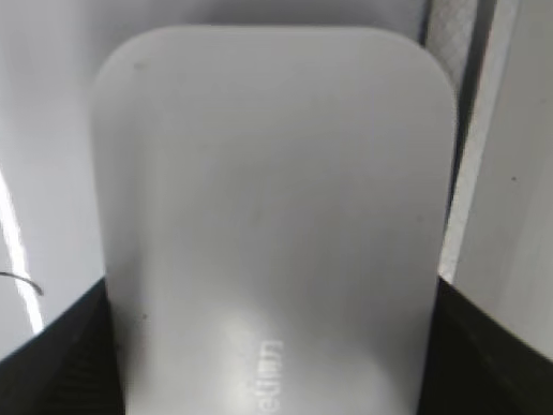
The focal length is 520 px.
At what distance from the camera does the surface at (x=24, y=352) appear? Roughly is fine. ~8cm
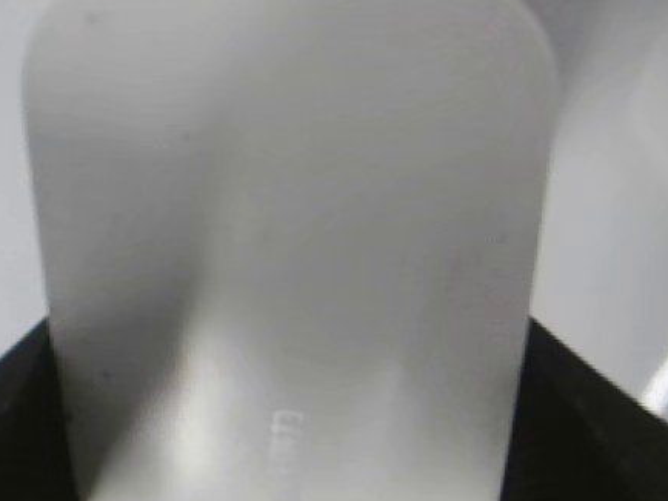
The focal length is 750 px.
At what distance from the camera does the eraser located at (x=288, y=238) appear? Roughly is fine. ~9cm
